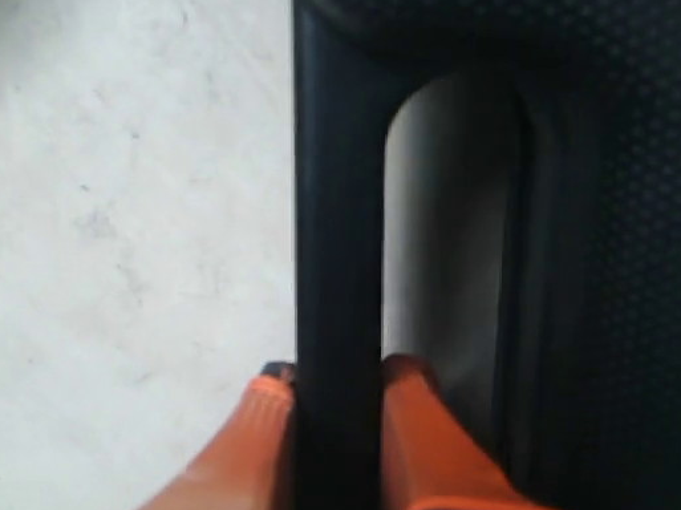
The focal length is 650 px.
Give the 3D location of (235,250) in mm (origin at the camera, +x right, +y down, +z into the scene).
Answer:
(-25, -1, 156)

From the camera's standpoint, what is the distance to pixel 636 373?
10.1 centimetres

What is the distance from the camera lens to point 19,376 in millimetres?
172

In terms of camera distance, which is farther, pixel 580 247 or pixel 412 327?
pixel 412 327

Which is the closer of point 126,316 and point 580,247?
point 580,247

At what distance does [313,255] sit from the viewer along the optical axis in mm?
94

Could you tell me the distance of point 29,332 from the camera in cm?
16.8

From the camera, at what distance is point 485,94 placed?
0.132 m

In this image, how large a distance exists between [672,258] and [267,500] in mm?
65

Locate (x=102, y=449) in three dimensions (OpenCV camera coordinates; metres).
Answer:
(-0.062, 0.051, 0.175)

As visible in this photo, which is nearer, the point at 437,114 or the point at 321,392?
the point at 321,392

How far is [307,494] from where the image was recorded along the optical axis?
10.5cm

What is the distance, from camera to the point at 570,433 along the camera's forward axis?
106 millimetres

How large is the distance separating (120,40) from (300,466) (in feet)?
0.329

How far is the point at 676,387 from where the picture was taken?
0.102m

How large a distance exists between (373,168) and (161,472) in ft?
0.392

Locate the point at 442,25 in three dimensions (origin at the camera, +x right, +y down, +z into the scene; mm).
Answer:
(13, -29, 82)

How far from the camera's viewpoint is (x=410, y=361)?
0.384ft

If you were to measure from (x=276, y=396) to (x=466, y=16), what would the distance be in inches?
2.37

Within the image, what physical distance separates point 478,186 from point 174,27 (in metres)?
0.075
